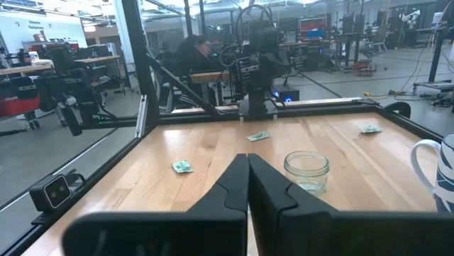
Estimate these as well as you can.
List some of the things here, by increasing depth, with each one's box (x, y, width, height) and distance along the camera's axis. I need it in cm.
clear glass jar: [284, 151, 45, 44]; 36.4 cm
black square camera: [29, 174, 43, 38]; 38.5 cm
office chair: [10, 77, 30, 52]; 310.1 cm
office chair: [365, 24, 24, 29]; 436.5 cm

